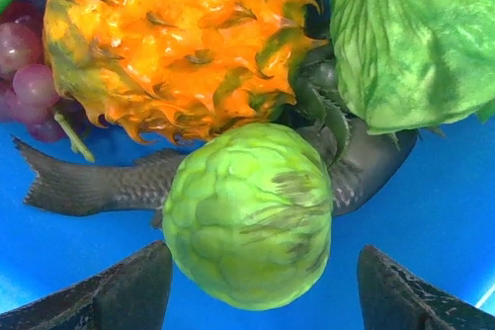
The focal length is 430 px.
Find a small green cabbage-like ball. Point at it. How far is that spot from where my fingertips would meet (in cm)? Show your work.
Where the fingertips would meet: pixel (263, 249), depth: about 14.9 cm
Small green cabbage-like ball: pixel (248, 208), depth: about 13.9 cm
Ahead = object depth - fingertip depth = 13.9 - 14.9 = -1.0 cm
Right of the fingertips: about -0.4 cm
Down from the fingertips: about -1.4 cm
Total distance = sqrt(ahead^2 + right^2 + down^2) = sqrt((-1.0)^2 + (-0.4)^2 + (-1.4)^2) = 1.8 cm
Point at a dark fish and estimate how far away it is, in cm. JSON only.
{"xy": [76, 191], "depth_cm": 19.2}
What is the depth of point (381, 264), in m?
0.118
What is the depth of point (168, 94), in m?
0.153
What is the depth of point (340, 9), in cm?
16.6
